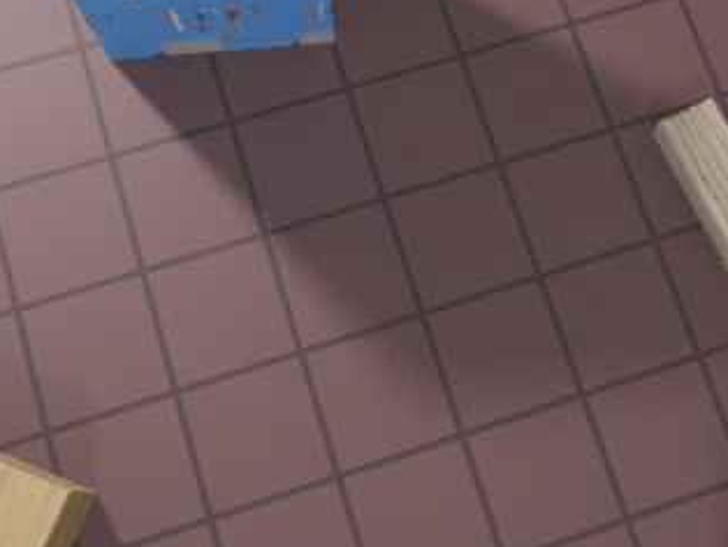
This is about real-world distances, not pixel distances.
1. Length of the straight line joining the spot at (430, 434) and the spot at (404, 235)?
0.082 m.
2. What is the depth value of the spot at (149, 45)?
0.449 m.
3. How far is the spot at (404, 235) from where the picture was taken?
0.443 m.
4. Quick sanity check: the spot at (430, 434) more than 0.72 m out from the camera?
No.
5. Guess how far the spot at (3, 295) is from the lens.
0.440 m.
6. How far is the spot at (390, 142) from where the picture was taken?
0.451 m.
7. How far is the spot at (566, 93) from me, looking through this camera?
0.455 m.
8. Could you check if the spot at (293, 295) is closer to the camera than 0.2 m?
No.
